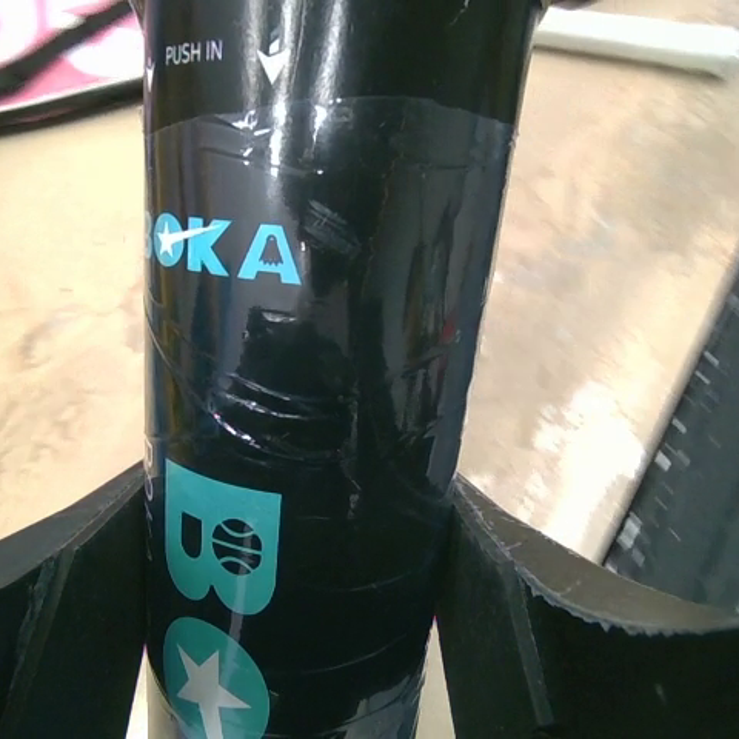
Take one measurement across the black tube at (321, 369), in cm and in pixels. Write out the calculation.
True span ≈ 5.3 cm
Edge pixels: (147, 369), (471, 369)
Apparent span = 471 - 147 = 324 px
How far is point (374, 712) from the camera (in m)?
0.106
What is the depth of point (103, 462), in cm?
34.4
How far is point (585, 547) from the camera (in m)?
0.312
